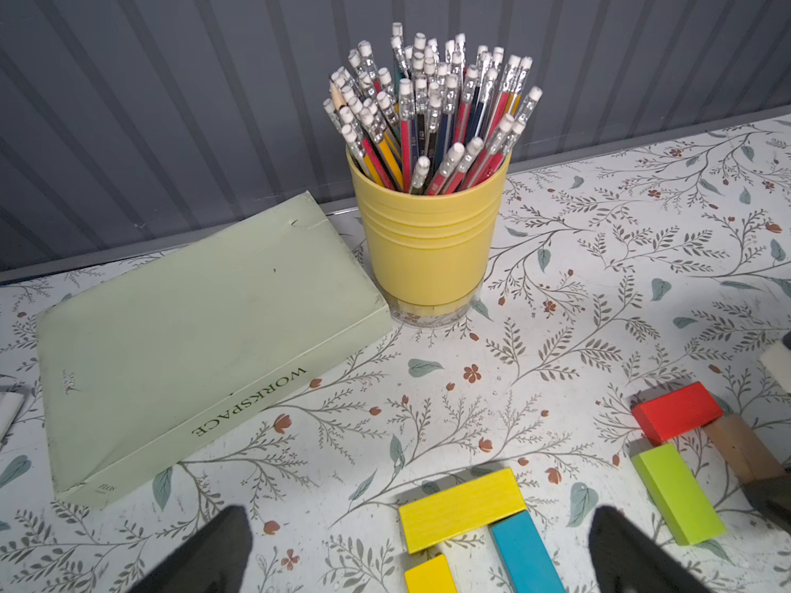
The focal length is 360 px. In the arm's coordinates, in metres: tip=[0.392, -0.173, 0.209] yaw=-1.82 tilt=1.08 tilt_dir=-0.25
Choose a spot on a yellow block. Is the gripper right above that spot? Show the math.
Yellow block: at (476, 503)
Where the gripper would land: (420, 563)
Offset right in the image ≈ 0.041 m
Offset up in the image ≈ 0.034 m
Image right, in the arm's axes = (cos(yaw), sin(yaw)) = (cos(-1.82), sin(-1.82)) = (-0.247, -0.969)
Image up, in the arm's axes = (-sin(yaw), cos(yaw)) = (0.969, -0.247)
Move = offset right · image right + offset up · image up = 0.041 · (-0.247, -0.969) + 0.034 · (0.969, -0.247) = (0.023, -0.048) m
Goal = tip + move = (0.392, -0.173) + (0.023, -0.048) = (0.415, -0.221) m
Distance to move = √(0.023² + (-0.048)²) = 0.053 m
Lined up (within 0.02 m)? 0.053 ≥ 0.02, so no
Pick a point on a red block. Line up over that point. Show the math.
Red block: at (679, 412)
Where the gripper would land: (420, 563)
Offset right in the image ≈ 0.210 m
Offset up in the image ≈ 0.094 m
Image right, in the arm's axes = (cos(yaw), sin(yaw)) = (cos(-1.82), sin(-1.82)) = (-0.247, -0.969)
Image up, in the arm's axes = (-sin(yaw), cos(yaw)) = (0.969, -0.247)
Move = offset right · image right + offset up · image up = 0.210 · (-0.247, -0.969) + 0.094 · (0.969, -0.247) = (0.039, -0.227) m
Goal = tip + move = (0.392, -0.173) + (0.039, -0.227) = (0.431, -0.400) m
Distance to move = √(0.039² + (-0.227)²) = 0.230 m
Lined up already (within 0.02 m)? 0.230 ≥ 0.02, so no
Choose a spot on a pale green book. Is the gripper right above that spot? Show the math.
Pale green book: at (178, 348)
Where the gripper would land: (420, 563)
Offset right in the image ≈ -0.205 m
Offset up in the image ≈ 0.144 m
Image right, in the arm's axes = (cos(yaw), sin(yaw)) = (cos(-1.82), sin(-1.82)) = (-0.247, -0.969)
Image up, in the arm's axes = (-sin(yaw), cos(yaw)) = (0.969, -0.247)
Move = offset right · image right + offset up · image up = -0.205 · (-0.247, -0.969) + 0.144 · (0.969, -0.247) = (0.190, 0.163) m
Goal = tip + move = (0.392, -0.173) + (0.190, 0.163) = (0.582, -0.010) m
Distance to move = √(0.190² + 0.163²) = 0.250 m
Lined up (within 0.02 m)? 0.250 ≥ 0.02, so no
